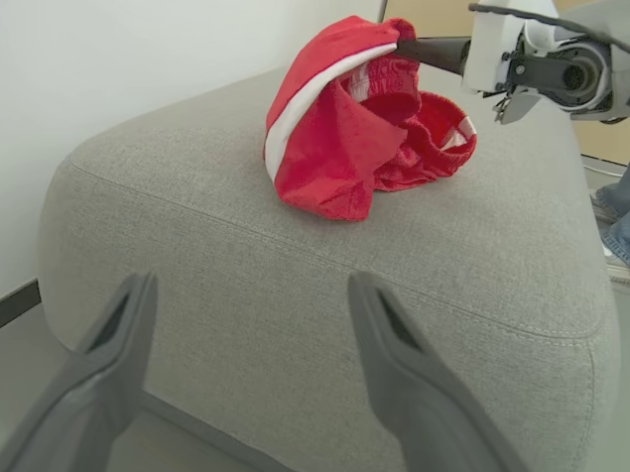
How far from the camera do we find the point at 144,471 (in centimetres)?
55.6

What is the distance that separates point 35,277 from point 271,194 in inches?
20.40

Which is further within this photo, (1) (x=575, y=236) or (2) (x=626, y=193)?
(2) (x=626, y=193)

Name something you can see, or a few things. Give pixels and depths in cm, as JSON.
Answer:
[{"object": "light grey woven sofa", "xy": [501, 270], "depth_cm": 39.0}]

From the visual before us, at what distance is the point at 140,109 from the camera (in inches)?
32.47

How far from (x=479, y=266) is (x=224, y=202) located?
21.4 centimetres

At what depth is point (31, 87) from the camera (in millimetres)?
611

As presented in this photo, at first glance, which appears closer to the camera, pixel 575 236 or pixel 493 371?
pixel 493 371

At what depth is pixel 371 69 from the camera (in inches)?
15.05

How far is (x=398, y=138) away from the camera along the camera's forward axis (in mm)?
371

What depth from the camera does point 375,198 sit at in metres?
0.433

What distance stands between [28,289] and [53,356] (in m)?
0.131

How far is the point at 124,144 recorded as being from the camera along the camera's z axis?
482 mm

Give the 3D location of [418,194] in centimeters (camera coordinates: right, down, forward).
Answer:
(9.2, -3.7, 44.8)

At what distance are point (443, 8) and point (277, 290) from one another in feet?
5.127

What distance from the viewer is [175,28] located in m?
0.830

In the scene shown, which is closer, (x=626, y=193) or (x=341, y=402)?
(x=341, y=402)

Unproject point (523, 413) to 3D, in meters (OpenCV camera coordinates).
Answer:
(0.148, 0.127, 0.368)
